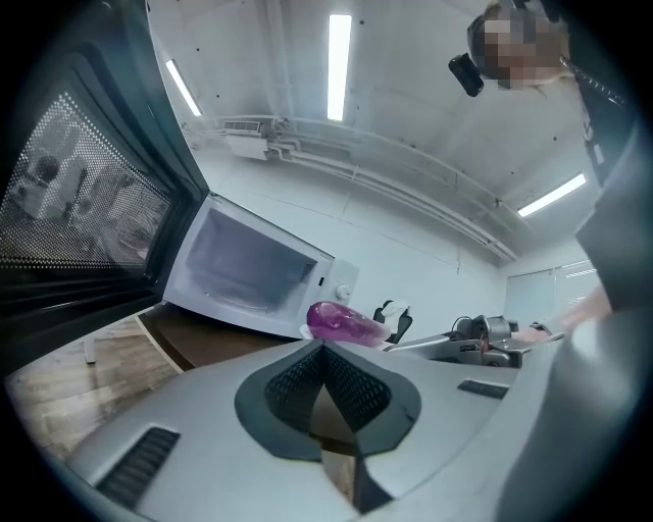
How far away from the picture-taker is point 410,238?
2.486m

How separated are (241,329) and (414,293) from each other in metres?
2.582

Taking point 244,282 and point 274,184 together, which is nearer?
point 244,282

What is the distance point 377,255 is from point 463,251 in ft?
6.333

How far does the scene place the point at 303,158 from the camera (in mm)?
2284

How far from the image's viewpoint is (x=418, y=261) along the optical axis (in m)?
2.396

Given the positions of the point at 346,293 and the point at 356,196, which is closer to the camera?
the point at 346,293

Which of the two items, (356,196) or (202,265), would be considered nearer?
(202,265)

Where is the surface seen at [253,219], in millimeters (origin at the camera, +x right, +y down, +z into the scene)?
(-152, -86, 297)

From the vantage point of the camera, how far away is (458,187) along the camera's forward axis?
2.117 metres

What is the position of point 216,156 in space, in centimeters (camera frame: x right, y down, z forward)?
(-265.7, -253.1, 282.6)

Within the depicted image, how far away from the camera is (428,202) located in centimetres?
208.0

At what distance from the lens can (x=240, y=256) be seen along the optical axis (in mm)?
504

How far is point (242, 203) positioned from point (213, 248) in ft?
8.672

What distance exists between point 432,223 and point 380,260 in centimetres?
137.0

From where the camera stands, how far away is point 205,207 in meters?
0.243

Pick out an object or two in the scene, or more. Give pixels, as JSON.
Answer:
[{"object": "eggplant", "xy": [345, 320]}]

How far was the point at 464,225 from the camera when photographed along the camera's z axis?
6.869 ft
